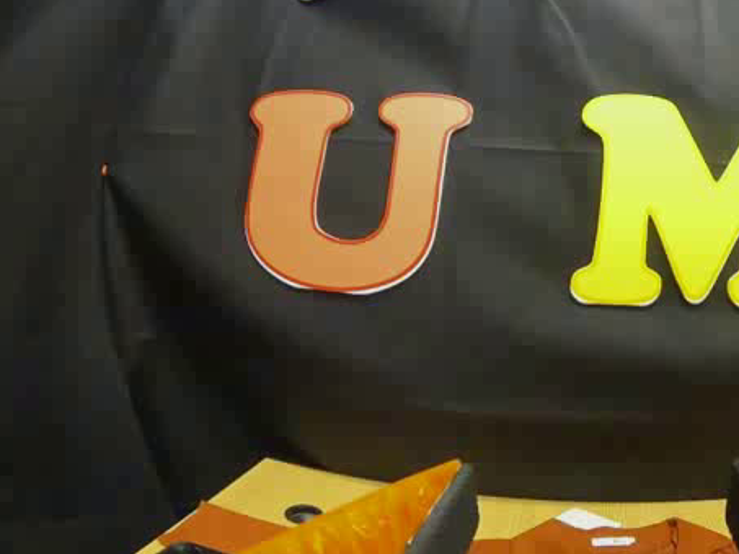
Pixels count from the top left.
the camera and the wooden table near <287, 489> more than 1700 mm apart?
no
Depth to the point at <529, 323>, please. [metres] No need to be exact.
roughly 0.64 m
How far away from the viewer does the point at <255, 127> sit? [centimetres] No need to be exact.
roughly 78 cm
